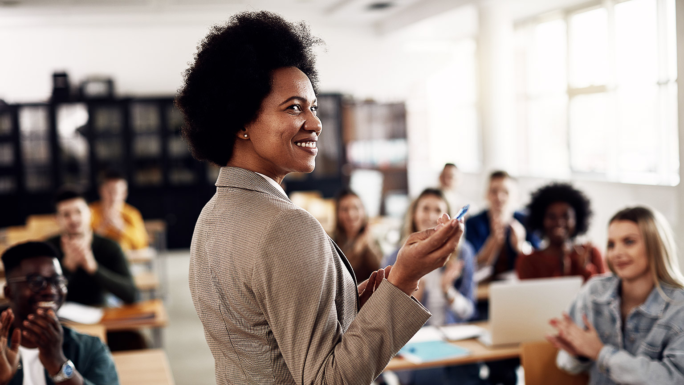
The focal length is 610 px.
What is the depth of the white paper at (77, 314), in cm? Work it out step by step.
Endpoints: (58, 308), (101, 318)
True size ≈ 24.1 cm
Apparent size = √((101 - 58)² + (318 - 308)²) = 44 px
Depth = focal length · true size / apparent size = 610 · 24.1 / 44 = 334.1 cm
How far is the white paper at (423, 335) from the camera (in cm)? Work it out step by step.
Endpoints: (407, 342), (444, 339)
True size ≈ 18.4 cm
Apparent size = √((444 - 407)² + (342 - 339)²) = 37 px
Depth = focal length · true size / apparent size = 610 · 18.4 / 37 = 303.4 cm
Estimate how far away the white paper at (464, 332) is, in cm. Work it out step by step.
Endpoints: (442, 334), (484, 329)
True size ≈ 21.0 cm
Apparent size = √((484 - 442)² + (334 - 329)²) = 42 px
Depth = focal length · true size / apparent size = 610 · 21.0 / 42 = 305.0 cm
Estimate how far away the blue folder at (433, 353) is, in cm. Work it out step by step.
Endpoints: (398, 354), (465, 348)
True size ≈ 30.4 cm
Apparent size = √((465 - 398)² + (354 - 348)²) = 67 px
Depth = focal length · true size / apparent size = 610 · 30.4 / 67 = 276.8 cm
